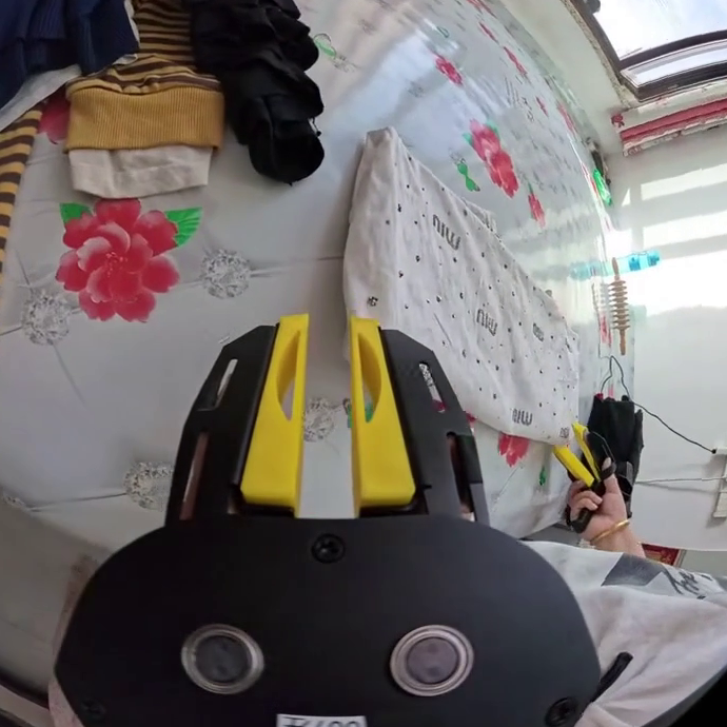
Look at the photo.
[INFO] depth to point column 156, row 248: 15.9 centimeters
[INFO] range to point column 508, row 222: 43.3 centimeters
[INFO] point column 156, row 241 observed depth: 15.8 centimeters
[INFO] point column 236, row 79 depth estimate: 14.8 centimeters
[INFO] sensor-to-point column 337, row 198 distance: 24.1 centimeters
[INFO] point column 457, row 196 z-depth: 32.6 centimeters
